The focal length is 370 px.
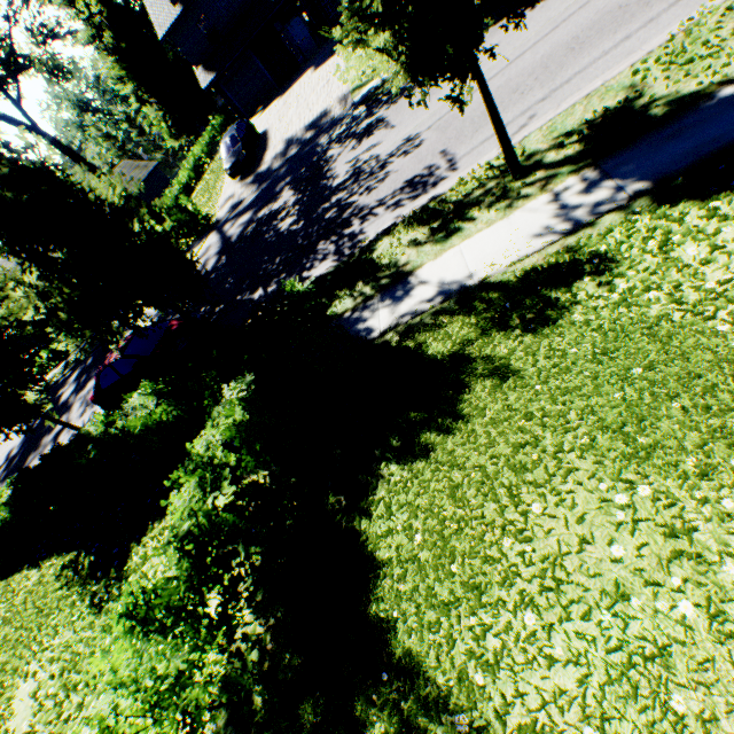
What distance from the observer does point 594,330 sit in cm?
405

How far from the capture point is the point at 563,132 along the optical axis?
251 inches

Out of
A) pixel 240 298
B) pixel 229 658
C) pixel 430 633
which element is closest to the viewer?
pixel 430 633

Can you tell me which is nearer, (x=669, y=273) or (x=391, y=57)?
(x=669, y=273)

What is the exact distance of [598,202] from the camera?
202 inches

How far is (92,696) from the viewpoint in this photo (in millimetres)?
5270

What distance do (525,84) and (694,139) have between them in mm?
4931

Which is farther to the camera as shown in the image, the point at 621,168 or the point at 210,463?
the point at 621,168

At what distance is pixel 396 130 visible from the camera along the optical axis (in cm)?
1155

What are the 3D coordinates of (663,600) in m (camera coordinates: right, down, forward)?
(2.02, 1.59, 2.50)

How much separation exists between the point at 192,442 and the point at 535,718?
6590mm

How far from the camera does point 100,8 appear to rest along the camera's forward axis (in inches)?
1631

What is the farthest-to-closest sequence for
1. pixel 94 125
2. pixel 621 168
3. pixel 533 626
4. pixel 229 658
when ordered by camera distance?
pixel 94 125, pixel 621 168, pixel 229 658, pixel 533 626

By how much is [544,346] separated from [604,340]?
61cm

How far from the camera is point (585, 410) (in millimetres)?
3607

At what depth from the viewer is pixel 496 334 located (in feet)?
16.1

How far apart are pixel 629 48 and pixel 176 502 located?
34.3ft

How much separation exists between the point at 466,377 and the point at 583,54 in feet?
25.2

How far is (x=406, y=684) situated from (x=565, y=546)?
5.80ft

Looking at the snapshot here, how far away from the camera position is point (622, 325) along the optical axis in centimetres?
390

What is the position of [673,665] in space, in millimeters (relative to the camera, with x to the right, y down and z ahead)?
(1905, 1855, 2279)

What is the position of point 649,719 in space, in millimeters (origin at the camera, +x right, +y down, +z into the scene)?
(1667, 2080, 2164)

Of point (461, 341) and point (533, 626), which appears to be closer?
point (533, 626)
